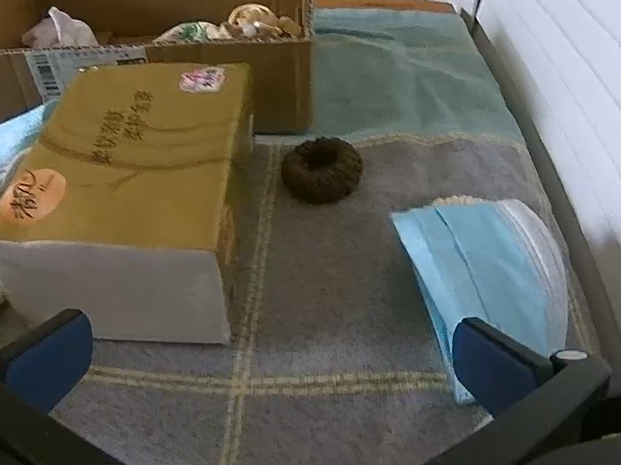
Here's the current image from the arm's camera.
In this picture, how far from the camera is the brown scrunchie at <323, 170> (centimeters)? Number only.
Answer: 28.2
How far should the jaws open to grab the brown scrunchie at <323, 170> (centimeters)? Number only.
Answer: 4.2
